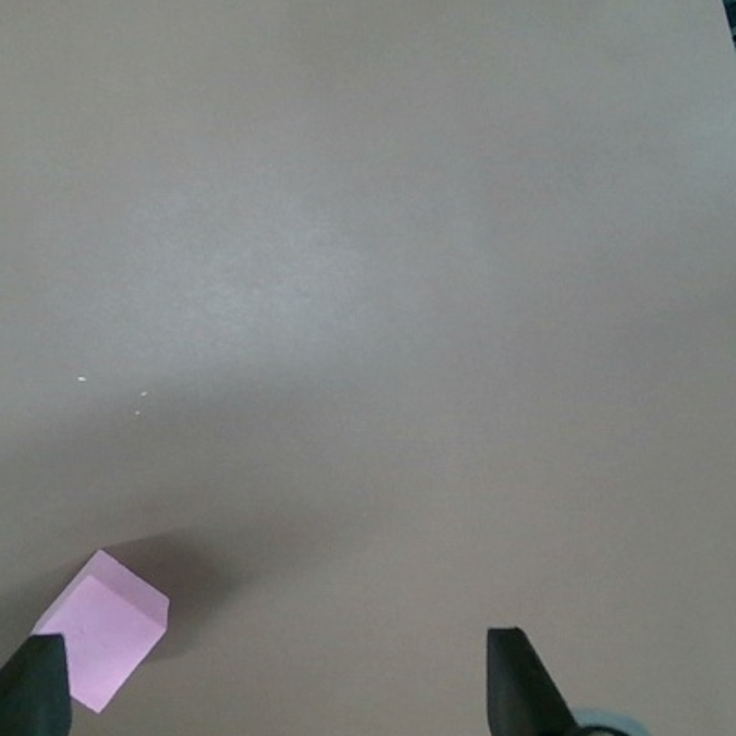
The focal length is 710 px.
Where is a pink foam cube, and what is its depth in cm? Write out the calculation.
Position in the image: (102, 628)
Opposite edges: (58, 597), (139, 663)
Size in the image = √((139 - 58)² + (663 - 597)²) = 104 px
True size ≈ 6.2 cm
Depth = focal length · true size / size in the image = 710 · 6.2 / 104 = 42.3 cm
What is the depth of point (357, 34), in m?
0.501
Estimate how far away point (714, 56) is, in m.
0.553
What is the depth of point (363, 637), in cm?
51.0
